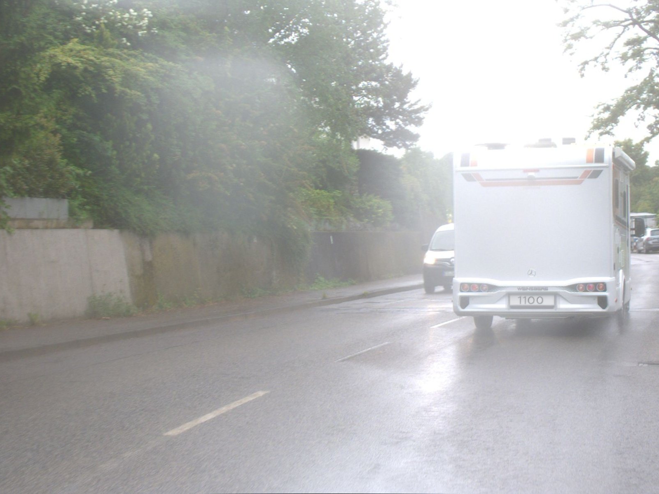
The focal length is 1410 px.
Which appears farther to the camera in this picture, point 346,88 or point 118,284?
point 346,88

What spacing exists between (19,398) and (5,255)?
8.42 metres

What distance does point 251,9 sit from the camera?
107ft

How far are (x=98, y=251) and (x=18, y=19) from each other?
6.41m

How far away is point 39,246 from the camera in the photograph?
21.9 m

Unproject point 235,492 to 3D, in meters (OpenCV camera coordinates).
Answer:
(-0.55, 1.44, 8.32)

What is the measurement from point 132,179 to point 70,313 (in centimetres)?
398

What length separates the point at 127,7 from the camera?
1101 inches

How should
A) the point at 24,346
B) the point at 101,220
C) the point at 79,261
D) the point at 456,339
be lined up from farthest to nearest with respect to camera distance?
1. the point at 101,220
2. the point at 79,261
3. the point at 456,339
4. the point at 24,346

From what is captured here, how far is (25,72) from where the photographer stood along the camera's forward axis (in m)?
17.1

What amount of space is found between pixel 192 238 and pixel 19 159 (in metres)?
9.84

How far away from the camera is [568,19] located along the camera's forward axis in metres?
52.0

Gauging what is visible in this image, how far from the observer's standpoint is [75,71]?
2581cm

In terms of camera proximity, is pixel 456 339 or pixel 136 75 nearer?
pixel 456 339

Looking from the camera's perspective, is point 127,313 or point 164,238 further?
point 164,238

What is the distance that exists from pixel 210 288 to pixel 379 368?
45.2 feet

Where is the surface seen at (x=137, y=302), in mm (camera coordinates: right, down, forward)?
(-3345, 969, 24552)

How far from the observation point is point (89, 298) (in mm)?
23387

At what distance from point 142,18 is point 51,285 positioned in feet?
22.7

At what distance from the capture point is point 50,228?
22.4 meters

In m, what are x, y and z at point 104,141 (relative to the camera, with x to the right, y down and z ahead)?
(-4.07, -1.89, 25.45)

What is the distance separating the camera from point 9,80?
56.3 ft

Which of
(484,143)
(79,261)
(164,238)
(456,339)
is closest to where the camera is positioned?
(456,339)
